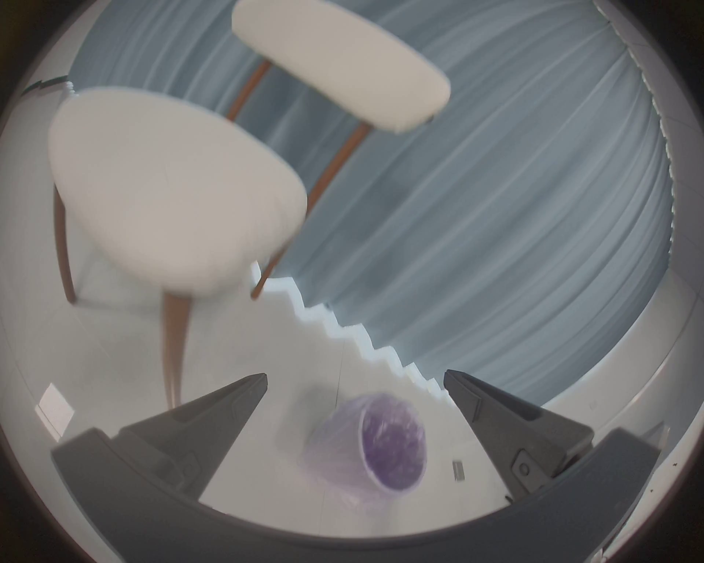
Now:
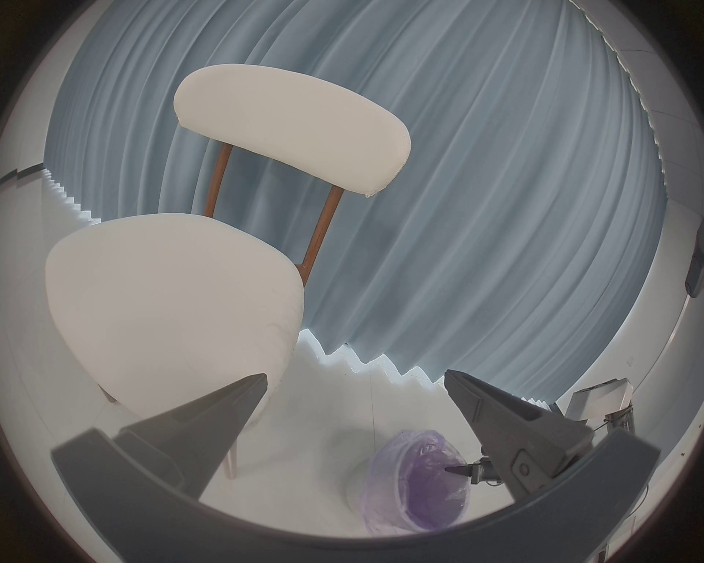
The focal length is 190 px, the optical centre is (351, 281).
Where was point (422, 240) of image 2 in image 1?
[430, 214]
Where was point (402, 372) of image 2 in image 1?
[375, 347]
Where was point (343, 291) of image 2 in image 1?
[338, 246]
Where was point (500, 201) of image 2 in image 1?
[513, 200]
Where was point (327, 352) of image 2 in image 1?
[306, 306]
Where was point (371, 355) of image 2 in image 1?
[349, 321]
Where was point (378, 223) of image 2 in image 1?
[391, 183]
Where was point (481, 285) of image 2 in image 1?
[476, 275]
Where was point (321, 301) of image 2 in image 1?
[312, 253]
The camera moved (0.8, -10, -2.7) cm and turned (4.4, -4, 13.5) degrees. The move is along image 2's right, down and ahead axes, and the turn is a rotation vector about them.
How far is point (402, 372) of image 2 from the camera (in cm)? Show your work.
Match in image 1: (375, 347)
Lens distortion: too large to triangulate
Estimated depth ≈ 82.2 cm
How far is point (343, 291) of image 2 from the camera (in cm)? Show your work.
Match in image 1: (338, 246)
Lens distortion: small
With the camera's turn undone = (338, 246) rotated by (-4.4, 4, -13.5) degrees = (345, 263)
Shift in y = 263 − 291 = -28 px
Pixels from centre = 263 − 281 = -18 px
Depth = (focal length × move down − pixels from centre × move ahead) ÷ shift = (190 × (-10) − (-18) × (-2.7)) ÷ (-28) = (-1900 − 48.6) ÷ (-28) = -1948.6 ÷ (-28) = 69.6 cm
